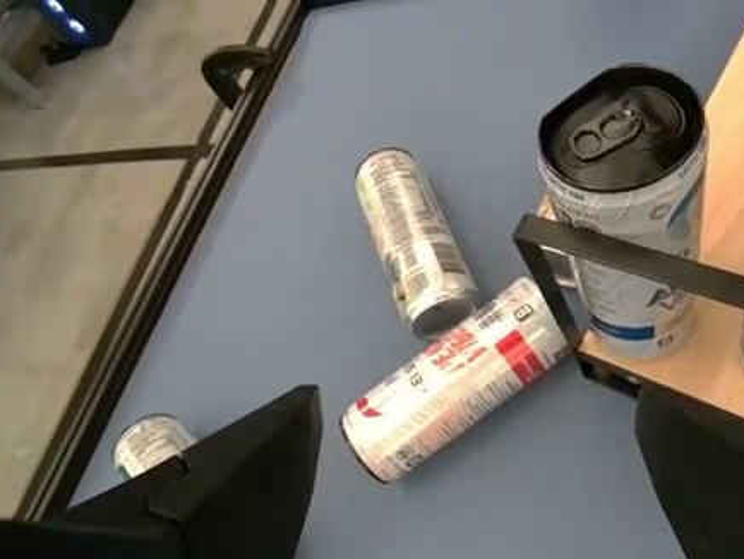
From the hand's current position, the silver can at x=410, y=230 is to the left.
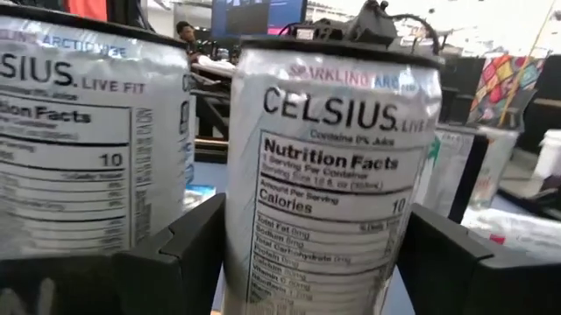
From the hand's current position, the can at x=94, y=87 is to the left.
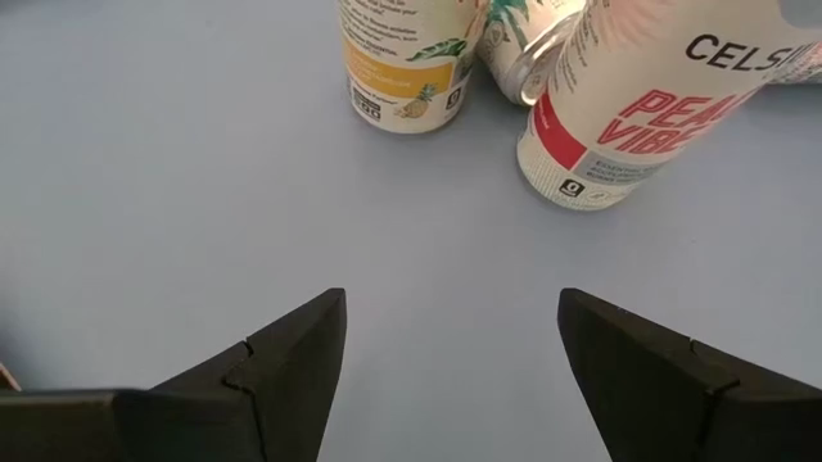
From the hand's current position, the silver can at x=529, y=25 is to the right.
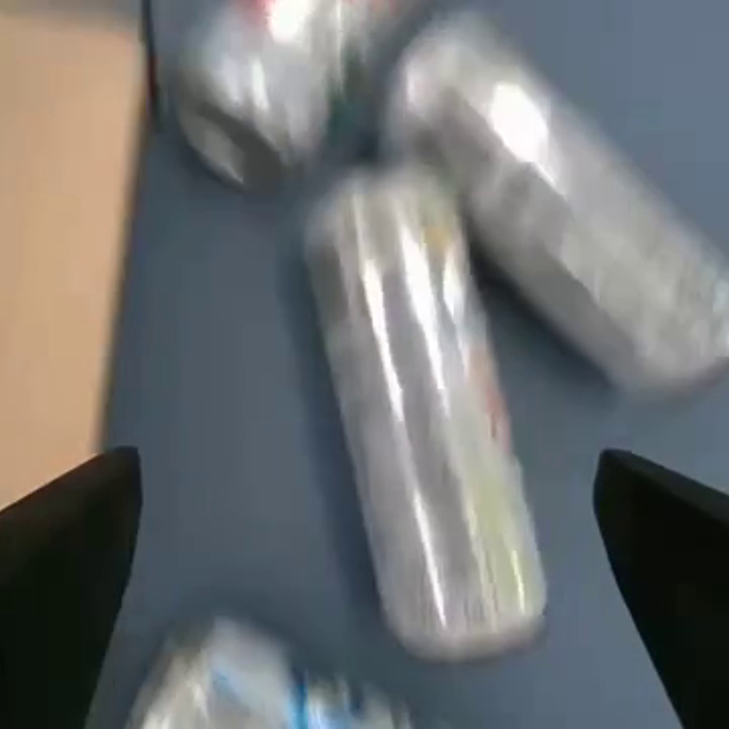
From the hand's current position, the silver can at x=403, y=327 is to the right.
